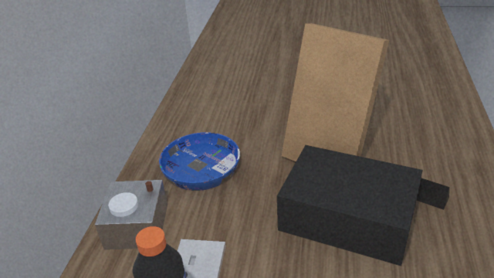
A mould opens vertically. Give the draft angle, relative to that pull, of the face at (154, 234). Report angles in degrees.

Approximately 90°.

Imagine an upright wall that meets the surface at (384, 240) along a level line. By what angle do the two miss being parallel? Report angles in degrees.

Approximately 0°.

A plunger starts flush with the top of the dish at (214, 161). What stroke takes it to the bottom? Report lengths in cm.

Approximately 2 cm.

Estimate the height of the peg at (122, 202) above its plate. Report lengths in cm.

Approximately 1 cm.

